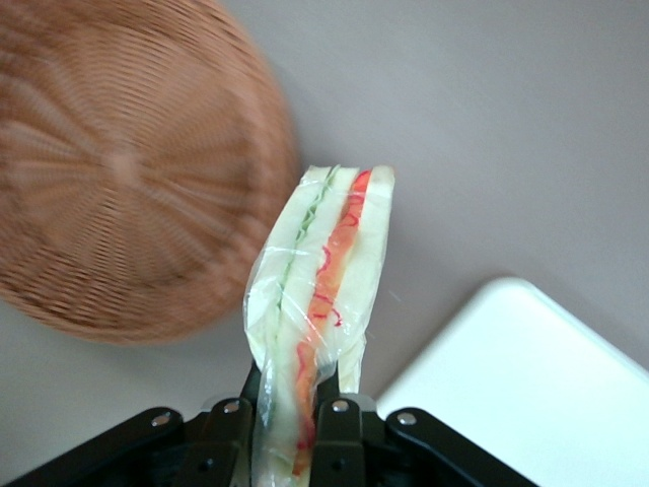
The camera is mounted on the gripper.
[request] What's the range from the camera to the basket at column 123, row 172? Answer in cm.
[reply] 33.3 cm
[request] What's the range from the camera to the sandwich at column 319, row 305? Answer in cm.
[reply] 14.7 cm
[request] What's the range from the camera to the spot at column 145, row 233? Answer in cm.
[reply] 34.7 cm
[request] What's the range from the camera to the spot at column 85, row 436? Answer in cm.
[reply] 43.6 cm
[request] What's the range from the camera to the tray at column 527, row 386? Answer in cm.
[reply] 38.3 cm
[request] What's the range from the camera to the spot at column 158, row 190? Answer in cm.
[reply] 33.5 cm
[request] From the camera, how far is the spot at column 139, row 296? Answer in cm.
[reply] 35.2 cm
